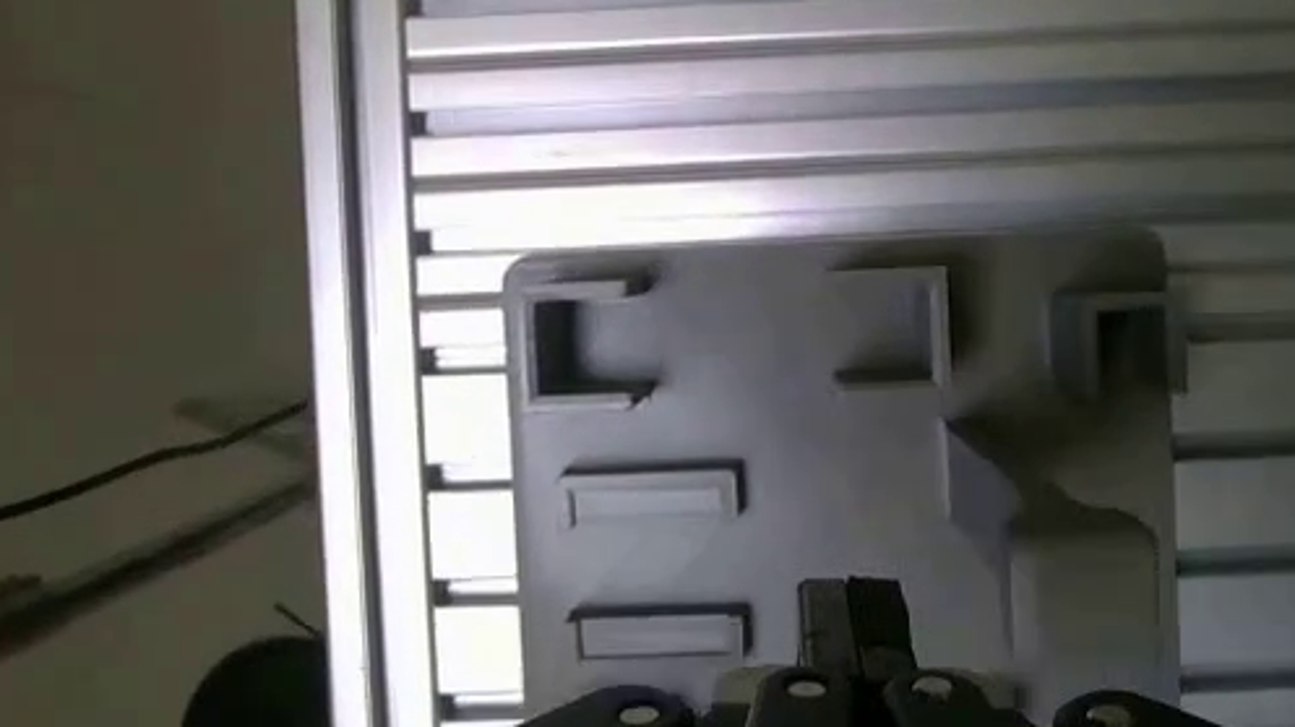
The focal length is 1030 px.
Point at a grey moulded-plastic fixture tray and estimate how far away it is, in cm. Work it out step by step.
Pixel: (749, 420)
Edges: (517, 495), (1170, 468)
Size in pixels = √((1170 - 517)² + (495 - 468)²) = 654 px
Actual size ≈ 21.5 cm
Distance from the camera = focal length · actual size / size in pixels = 1030 · 21.5 / 654 = 33.9 cm
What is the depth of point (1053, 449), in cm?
33.7
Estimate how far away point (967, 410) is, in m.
0.336
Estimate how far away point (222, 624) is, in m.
1.181
